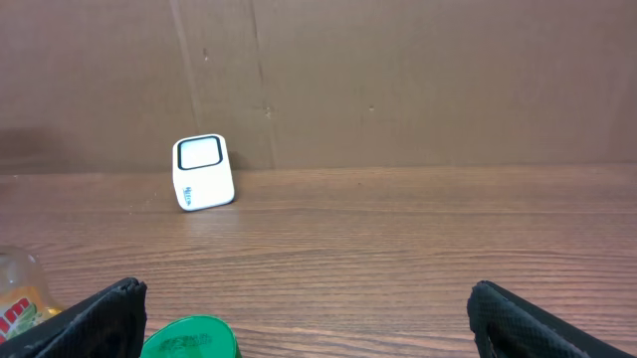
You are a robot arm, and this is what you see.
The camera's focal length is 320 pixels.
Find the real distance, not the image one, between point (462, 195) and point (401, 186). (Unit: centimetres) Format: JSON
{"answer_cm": 9.6}
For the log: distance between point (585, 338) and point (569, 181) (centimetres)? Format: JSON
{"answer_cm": 58.4}
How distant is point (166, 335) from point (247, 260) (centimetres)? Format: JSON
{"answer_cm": 19.3}
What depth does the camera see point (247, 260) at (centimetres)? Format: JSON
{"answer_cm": 40.3}
